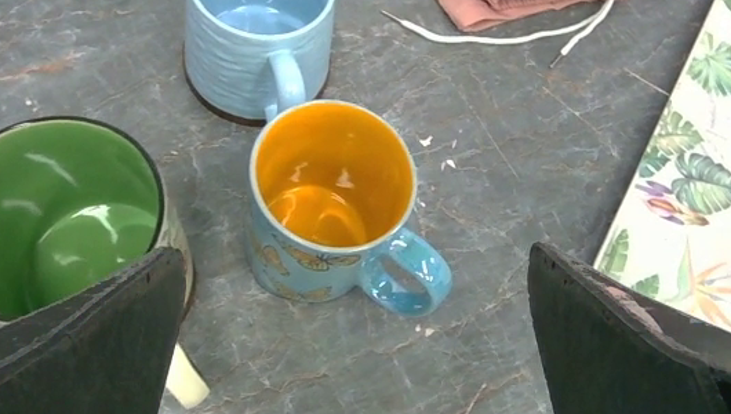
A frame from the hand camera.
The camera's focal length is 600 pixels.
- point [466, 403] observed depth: 39 cm
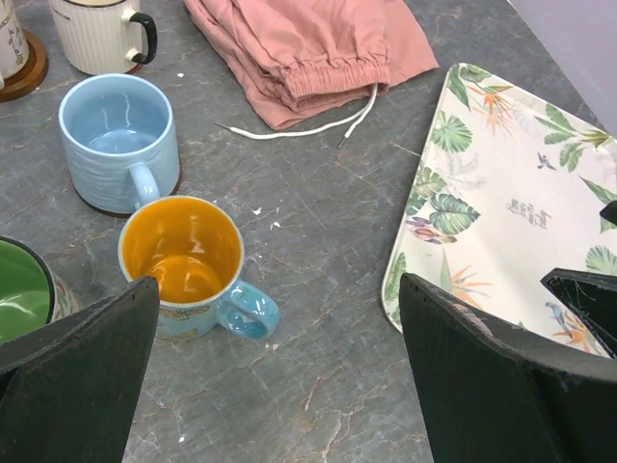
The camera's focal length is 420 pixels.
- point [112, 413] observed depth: 10 cm
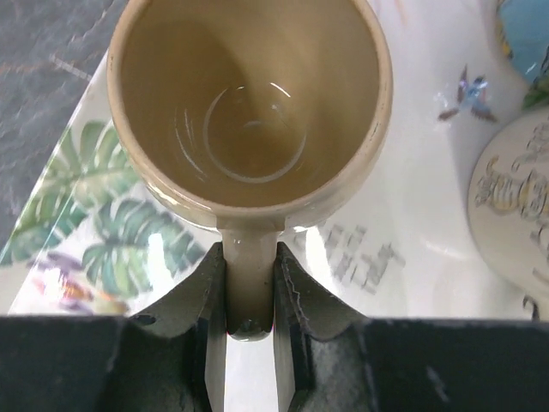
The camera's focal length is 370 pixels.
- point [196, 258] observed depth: 20 cm
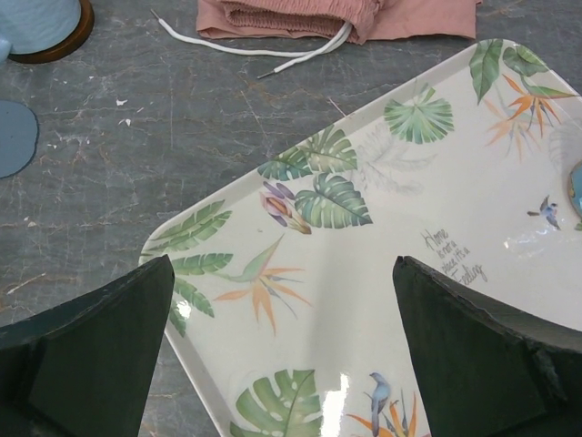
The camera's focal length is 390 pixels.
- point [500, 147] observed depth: 38 cm
